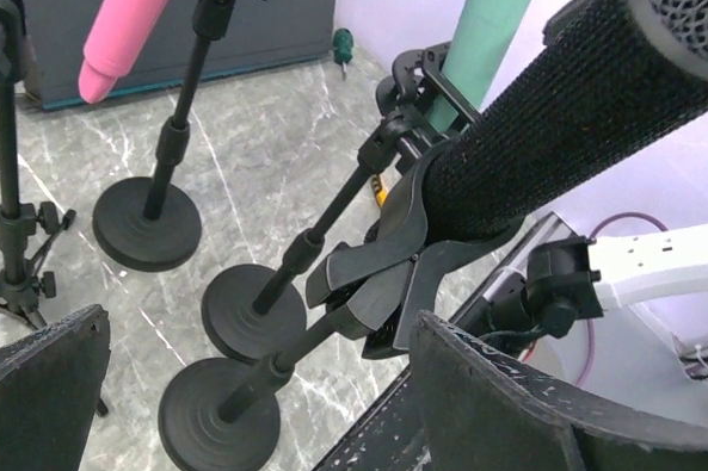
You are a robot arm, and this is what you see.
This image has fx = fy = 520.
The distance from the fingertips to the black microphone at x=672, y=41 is 5 in.
